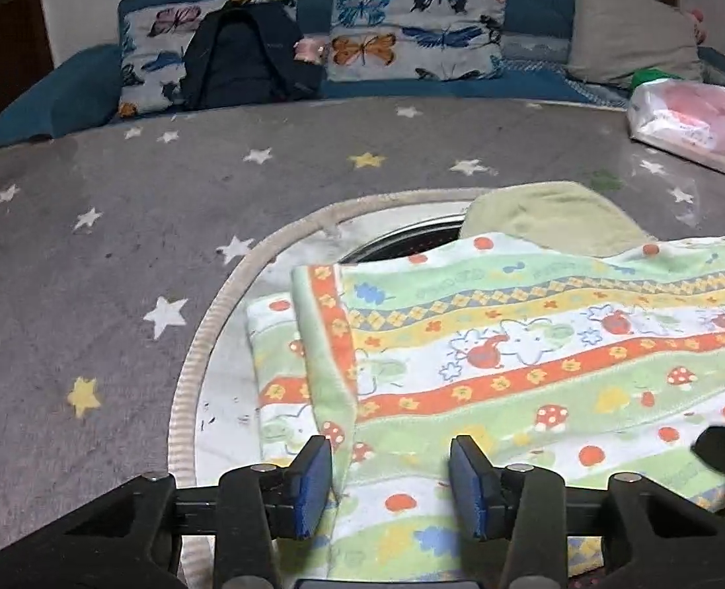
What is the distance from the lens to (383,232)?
0.924ft

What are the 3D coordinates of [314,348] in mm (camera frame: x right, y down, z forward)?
(-20, 22, 201)

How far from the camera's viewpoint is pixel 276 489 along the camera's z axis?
3.96 inches

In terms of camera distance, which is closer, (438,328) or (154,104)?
(438,328)

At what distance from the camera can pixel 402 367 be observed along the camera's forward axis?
0.194 metres

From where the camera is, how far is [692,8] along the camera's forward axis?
1623 millimetres

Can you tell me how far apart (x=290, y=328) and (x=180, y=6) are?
5.315ft

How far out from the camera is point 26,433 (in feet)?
0.584

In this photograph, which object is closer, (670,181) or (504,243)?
(504,243)

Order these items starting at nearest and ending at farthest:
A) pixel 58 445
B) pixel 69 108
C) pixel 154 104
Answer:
pixel 58 445 < pixel 69 108 < pixel 154 104

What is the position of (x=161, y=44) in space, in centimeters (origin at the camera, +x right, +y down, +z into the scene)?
(-65.9, -81.9, 134.9)

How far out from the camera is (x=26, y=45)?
4.838ft

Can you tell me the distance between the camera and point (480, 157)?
0.354 meters

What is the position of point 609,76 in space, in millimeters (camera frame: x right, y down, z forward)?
(885, -816, 1497)

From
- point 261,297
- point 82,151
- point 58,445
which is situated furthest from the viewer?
point 82,151

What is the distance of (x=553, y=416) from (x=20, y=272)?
0.317 m

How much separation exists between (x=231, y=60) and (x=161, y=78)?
12.33 inches

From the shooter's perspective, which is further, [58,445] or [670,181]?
[670,181]

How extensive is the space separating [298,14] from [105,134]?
1305 mm

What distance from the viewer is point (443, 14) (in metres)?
1.437

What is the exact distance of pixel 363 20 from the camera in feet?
4.732

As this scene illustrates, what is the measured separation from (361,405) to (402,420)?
0.055ft

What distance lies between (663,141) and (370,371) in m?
0.377
